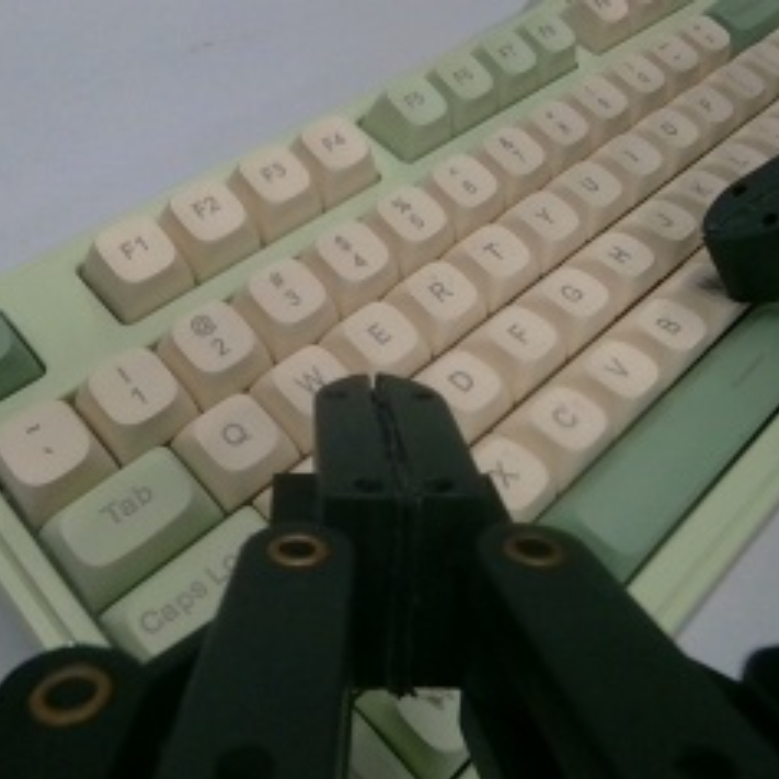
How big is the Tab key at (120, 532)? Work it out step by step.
Real span ≈ 2.6 cm
Edges: (66, 573), (193, 478)
Apparent span = sqrt((193 - 66)^2 + (573 - 478)^2) = 159 px
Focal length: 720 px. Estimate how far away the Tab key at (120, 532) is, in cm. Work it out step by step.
Distance = focal length * real span / apparent span = 720 * 2.6 / 159 = 11.8 cm
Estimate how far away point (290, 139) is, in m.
0.175
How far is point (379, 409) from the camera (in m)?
0.090
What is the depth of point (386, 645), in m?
0.077
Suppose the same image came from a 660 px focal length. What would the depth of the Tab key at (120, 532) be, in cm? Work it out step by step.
Distance = focal length * real span / apparent span = 660 * 2.6 / 159 = 10.8 cm
